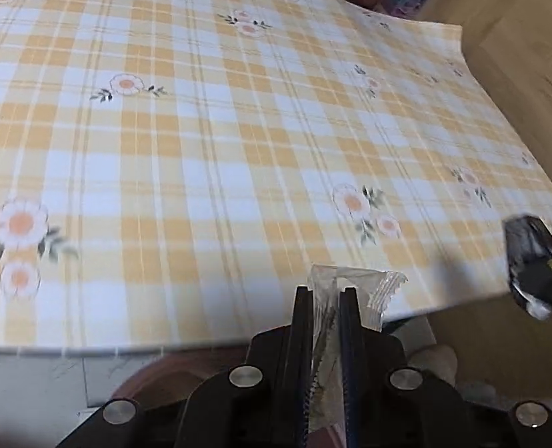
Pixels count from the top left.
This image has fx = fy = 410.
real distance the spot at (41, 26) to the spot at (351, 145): 35 centimetres
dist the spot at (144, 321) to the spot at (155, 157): 13 centimetres
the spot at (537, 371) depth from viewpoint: 68 centimetres
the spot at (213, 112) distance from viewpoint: 36 centimetres
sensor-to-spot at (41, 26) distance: 33 centimetres
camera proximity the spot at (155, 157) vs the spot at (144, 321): the spot at (144, 321)
